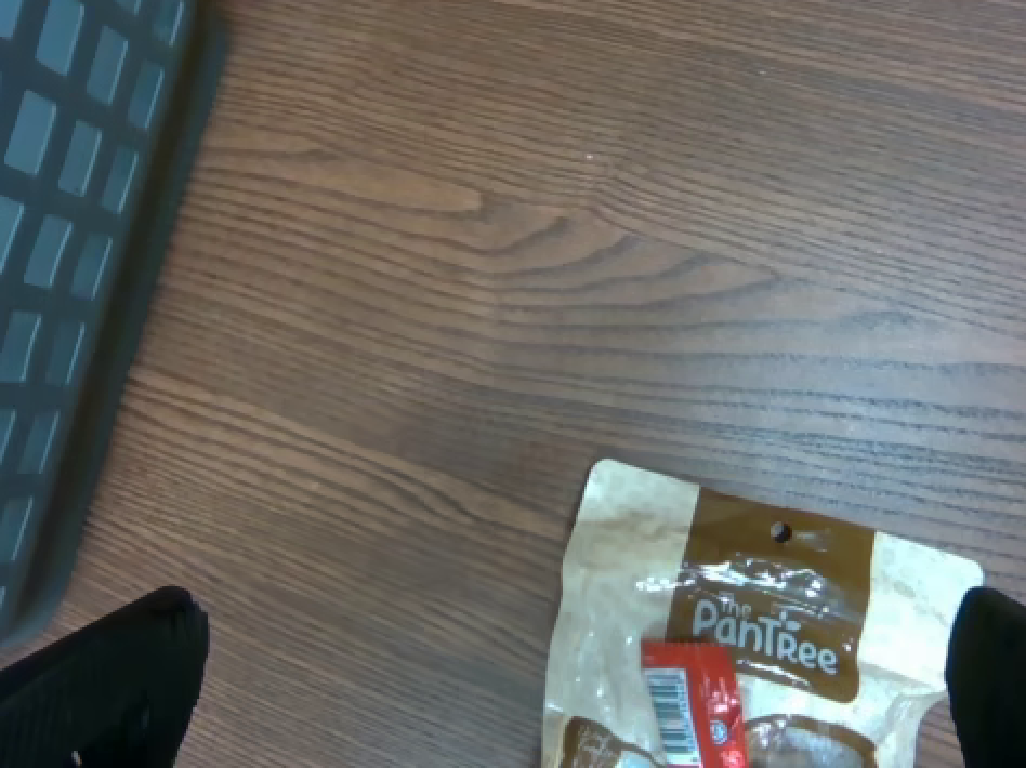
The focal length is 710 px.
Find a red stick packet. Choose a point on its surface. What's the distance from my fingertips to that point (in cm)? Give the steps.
Where the fingertips would meet: pixel (559, 629), depth ≈ 9.5 cm
Red stick packet: pixel (689, 671), depth ≈ 26.2 cm
Forward = object depth − fingertip depth = 26.2 − 9.5 = 16.7 cm
Right of the fingertips ≈ 4.7 cm
Down from the fingertips ≈ 7.5 cm
Distance = √(forward² + right² + down²) = √(16.7² + 4.7² + 7.5²) = 18.9 cm
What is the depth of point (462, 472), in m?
0.303
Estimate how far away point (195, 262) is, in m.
0.331
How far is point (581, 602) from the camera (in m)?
0.291
